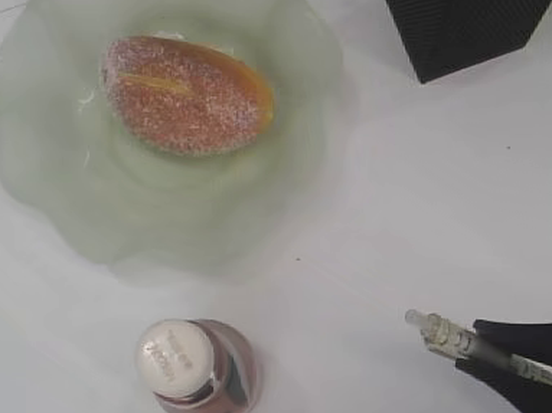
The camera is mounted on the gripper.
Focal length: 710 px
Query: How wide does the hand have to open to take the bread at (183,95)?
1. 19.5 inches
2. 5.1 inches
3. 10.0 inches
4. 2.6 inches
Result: 4. 2.6 inches
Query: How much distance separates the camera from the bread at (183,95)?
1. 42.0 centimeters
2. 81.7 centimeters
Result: 1. 42.0 centimeters
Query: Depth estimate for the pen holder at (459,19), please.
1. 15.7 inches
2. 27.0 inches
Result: 1. 15.7 inches
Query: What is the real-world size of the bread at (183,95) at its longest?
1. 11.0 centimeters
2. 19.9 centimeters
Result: 1. 11.0 centimeters
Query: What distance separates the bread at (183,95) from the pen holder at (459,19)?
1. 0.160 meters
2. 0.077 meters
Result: 1. 0.160 meters
